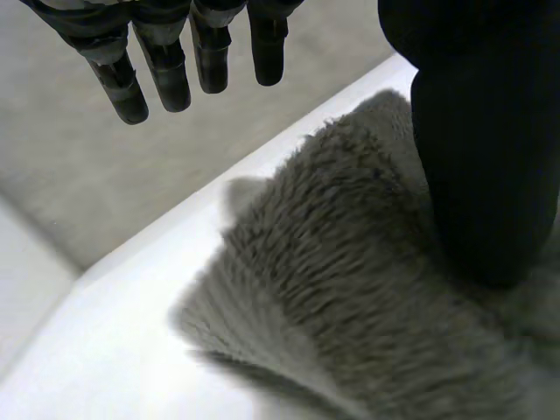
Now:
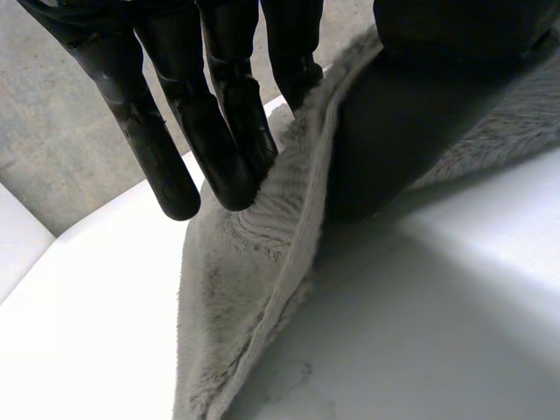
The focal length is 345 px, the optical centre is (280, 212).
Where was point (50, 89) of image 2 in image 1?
[68, 141]
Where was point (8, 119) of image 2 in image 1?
[33, 171]
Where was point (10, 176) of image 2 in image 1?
[37, 222]
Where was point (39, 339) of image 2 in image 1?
[44, 405]
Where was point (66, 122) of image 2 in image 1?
[84, 169]
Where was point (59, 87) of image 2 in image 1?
[76, 138]
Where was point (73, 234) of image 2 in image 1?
[92, 275]
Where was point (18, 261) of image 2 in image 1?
[43, 305]
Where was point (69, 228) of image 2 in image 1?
[91, 268]
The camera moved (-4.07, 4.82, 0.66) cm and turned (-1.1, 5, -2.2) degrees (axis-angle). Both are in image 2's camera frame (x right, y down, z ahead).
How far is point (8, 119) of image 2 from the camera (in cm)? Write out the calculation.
Match in image 1: (33, 171)
Lens distortion: small
Corrected for the turn = (33, 171) rotated by (1.1, -5, 2.2) degrees = (-14, 150)
Parallax in y = 150 − 119 = 31 px
Pixels from centre = 150 − 212 = -62 px
Depth = (focal length × move down − pixels from centre × move ahead) / parallax = (345 × 4.82 − (-62) × 0.66) / 31 = (1662.9 − (-40.92)) / 31 = 1703.82 / 31 = 55.0 cm
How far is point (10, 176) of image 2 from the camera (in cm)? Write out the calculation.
Match in image 1: (37, 222)
Lens distortion: small
Corrected for the turn = (37, 222) rotated by (1.1, -5, 2.2) degrees = (-11, 205)
Parallax in y = 205 − 176 = 29 px
Pixels from centre = 205 − 212 = -7 px
Depth = (focal length × move down − pixels from centre × move ahead) / parallax = (345 × 4.82 − (-7) × 0.66) / 29 = (1662.9 − (-4.62)) / 29 = 1667.52 / 29 = 57.5 cm
